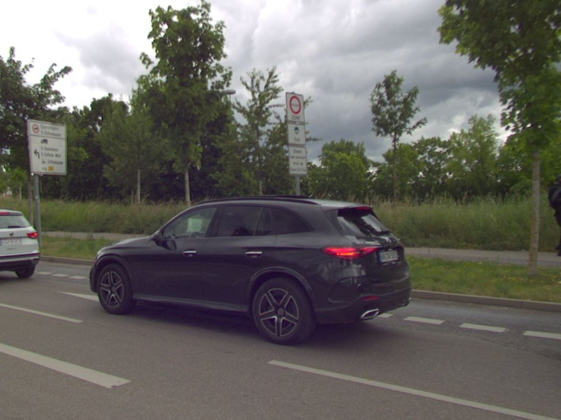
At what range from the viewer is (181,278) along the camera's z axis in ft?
22.5

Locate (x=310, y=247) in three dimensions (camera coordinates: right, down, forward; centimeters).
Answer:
(30, 40, 589)

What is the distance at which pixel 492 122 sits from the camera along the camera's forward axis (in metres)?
83.4

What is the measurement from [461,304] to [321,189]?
45.9 metres

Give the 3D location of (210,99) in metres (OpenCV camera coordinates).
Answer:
(-1.89, -2.89, 14.20)

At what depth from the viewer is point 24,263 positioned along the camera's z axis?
10.8 meters

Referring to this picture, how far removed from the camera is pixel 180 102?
13847mm

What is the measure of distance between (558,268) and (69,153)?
15392 millimetres

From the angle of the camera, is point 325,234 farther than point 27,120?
No

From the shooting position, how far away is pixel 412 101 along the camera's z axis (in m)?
19.6

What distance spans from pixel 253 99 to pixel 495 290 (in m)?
16.2

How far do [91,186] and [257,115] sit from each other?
68.4 ft

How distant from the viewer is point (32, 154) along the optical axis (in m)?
16.7

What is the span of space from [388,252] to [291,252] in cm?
111

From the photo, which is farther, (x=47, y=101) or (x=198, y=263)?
(x=47, y=101)

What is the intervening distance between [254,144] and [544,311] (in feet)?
49.8

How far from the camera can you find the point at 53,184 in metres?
45.6

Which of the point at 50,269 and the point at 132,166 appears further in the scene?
the point at 132,166

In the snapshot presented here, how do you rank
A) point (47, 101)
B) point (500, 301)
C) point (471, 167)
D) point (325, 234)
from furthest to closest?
point (471, 167), point (47, 101), point (500, 301), point (325, 234)

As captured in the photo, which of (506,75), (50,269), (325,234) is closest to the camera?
(325,234)

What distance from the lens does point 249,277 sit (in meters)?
6.25

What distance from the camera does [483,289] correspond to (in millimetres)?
9356

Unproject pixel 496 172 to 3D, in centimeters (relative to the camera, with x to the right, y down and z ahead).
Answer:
(2915, -511, 7931)
